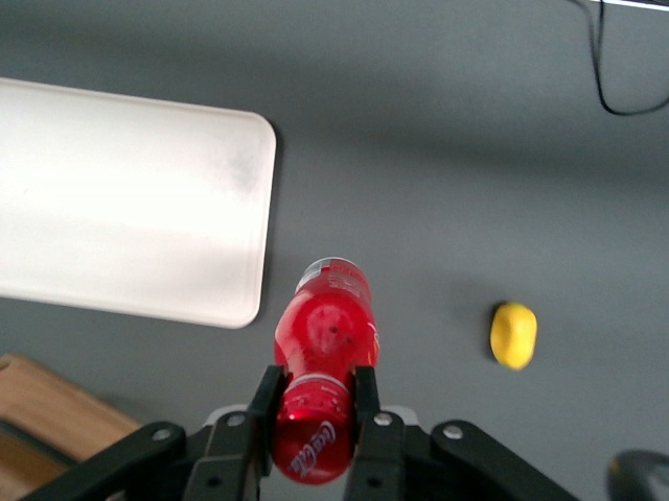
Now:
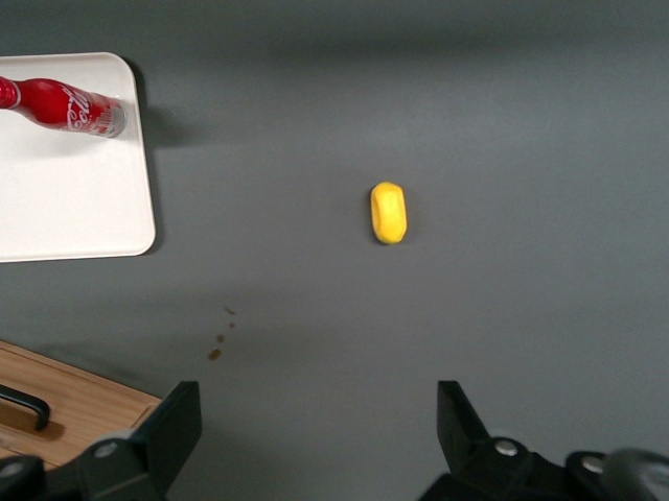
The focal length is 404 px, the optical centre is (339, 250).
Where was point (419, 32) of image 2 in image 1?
[586, 155]
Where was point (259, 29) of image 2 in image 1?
[420, 119]
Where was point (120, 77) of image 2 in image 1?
[260, 140]
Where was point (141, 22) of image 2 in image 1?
[296, 87]
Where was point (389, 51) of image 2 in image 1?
[550, 168]
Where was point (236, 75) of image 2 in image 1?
[384, 161]
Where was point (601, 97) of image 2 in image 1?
out of view
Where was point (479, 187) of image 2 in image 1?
[607, 321]
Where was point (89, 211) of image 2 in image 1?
[193, 270]
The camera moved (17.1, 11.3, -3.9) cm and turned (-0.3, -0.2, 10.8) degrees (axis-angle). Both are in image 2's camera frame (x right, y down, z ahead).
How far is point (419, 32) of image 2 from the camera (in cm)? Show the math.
In image 1: (586, 155)
Lens distortion: small
Without the rotation = (586, 155) rotated by (0.3, 0.2, -10.8) degrees = (566, 108)
Disparity in x = 566 - 419 = 147 px
Pixels from centre = 566 - 339 = 227 px
Depth = (focal length * move right - pixels from centre * move ahead) / disparity = (404 * 17.1 - 227 * (-3.9)) / 147 = (6908.4 - (-885.3)) / 147 = 7793.7 / 147 = 53.0 cm
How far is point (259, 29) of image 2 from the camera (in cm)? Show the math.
In image 1: (420, 119)
Lens distortion: small
Without the rotation = (420, 119) rotated by (0.3, 0.2, -10.8) degrees = (395, 104)
Disparity in x = 395 - 259 = 136 px
Pixels from centre = 395 - 339 = 56 px
Depth = (focal length * move right - pixels from centre * move ahead) / disparity = (404 * 17.1 - 56 * (-3.9)) / 136 = (6908.4 - (-218.4)) / 136 = 7126.8 / 136 = 52.4 cm
